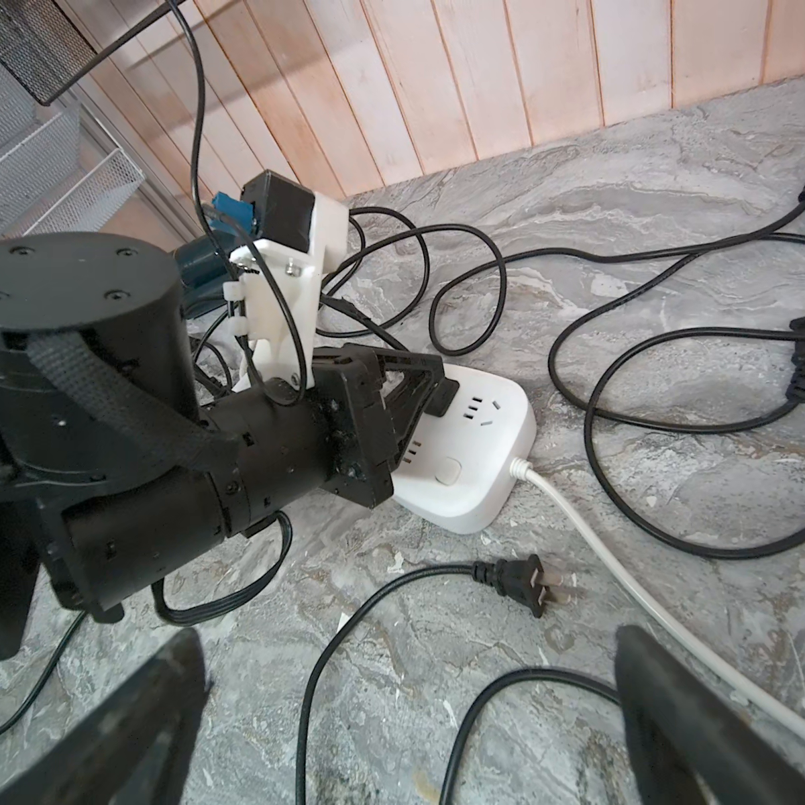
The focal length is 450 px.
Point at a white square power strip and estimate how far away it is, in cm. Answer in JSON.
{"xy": [454, 481], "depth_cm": 27.5}
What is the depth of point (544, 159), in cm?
48.2
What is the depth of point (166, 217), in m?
0.787
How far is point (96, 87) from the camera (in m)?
0.658
